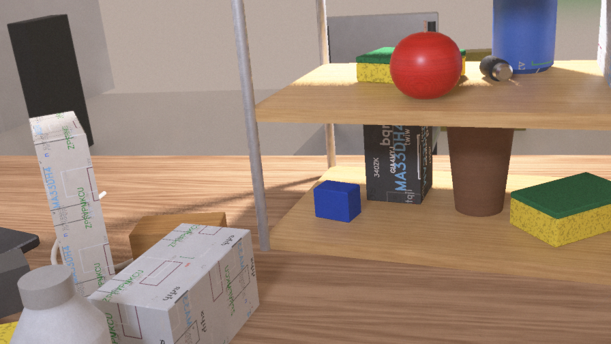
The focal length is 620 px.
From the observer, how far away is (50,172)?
48.2cm

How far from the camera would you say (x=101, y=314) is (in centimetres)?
38.3

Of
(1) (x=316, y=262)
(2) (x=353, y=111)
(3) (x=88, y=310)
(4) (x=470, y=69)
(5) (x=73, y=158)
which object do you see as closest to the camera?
(3) (x=88, y=310)

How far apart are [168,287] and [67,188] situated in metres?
0.125

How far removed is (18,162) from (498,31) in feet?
2.546

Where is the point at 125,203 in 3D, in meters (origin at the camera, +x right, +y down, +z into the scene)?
(-0.232, 0.041, 0.800)

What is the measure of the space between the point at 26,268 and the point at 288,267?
240 millimetres

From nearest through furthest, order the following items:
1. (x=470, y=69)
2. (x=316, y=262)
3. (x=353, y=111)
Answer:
(x=353, y=111) < (x=316, y=262) < (x=470, y=69)

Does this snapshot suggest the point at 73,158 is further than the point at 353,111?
No

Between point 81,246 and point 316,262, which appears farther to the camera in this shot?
point 316,262

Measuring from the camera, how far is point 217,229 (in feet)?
1.720

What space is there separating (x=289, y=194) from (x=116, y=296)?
0.374m

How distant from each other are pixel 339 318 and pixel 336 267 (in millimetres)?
86

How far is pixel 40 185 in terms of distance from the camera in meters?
0.892

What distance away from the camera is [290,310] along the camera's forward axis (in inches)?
20.98

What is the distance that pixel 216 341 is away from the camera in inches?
18.73

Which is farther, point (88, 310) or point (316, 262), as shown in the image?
point (316, 262)

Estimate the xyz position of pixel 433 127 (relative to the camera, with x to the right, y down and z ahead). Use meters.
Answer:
(0.451, -0.158, 2.189)

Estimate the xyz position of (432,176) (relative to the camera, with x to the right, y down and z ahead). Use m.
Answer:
(0.151, 0.005, 0.738)

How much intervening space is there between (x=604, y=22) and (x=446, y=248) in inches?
10.75

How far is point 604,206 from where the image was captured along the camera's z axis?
0.580 metres

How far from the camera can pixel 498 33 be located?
25.11 inches

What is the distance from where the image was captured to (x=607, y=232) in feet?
1.942
